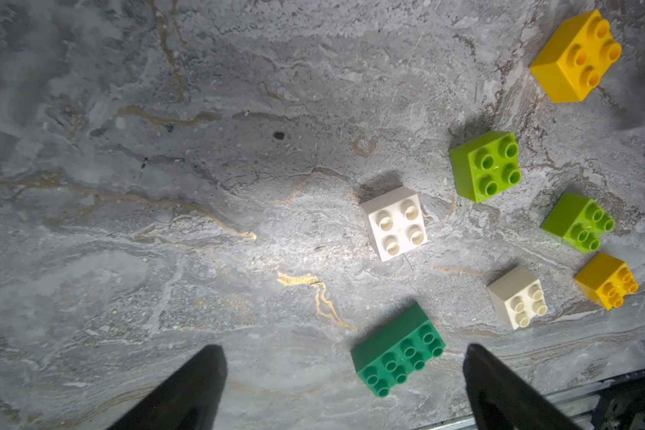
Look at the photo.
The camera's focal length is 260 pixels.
To face the lime brick @ (485, 168) head-on, the arm should shift in its camera frame up.
The distance from the fingertips to the white brick @ (392, 212) is 3.2 inches.
To face the yellow brick @ (582, 49) head-on, the arm should shift in its camera frame up.
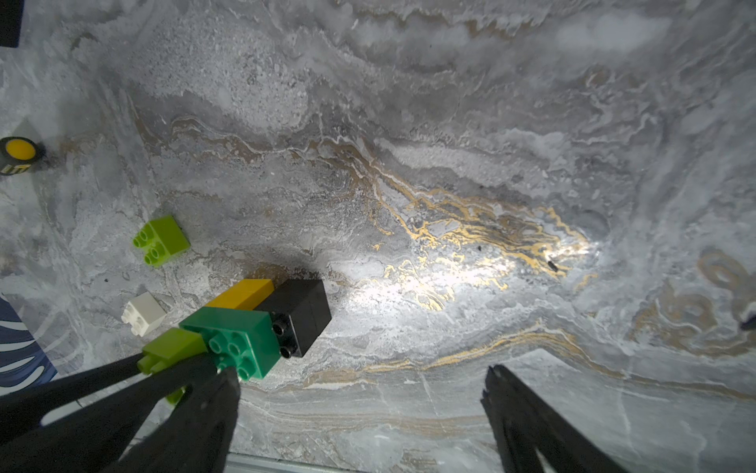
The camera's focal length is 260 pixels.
The distance from the fingertips to the yellow brick is 5.2 inches.
